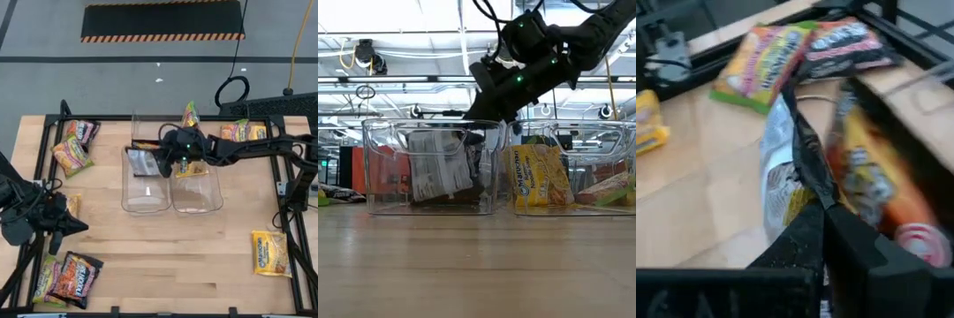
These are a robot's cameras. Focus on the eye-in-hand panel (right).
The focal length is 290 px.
The surface at (722, 92) is at a depth of 401 mm.
The surface at (680, 163) is at a depth of 349 mm.
The surface at (892, 182) is at a depth of 133 mm.
The surface at (726, 262) is at a depth of 253 mm.
The surface at (649, 209) is at a depth of 312 mm.
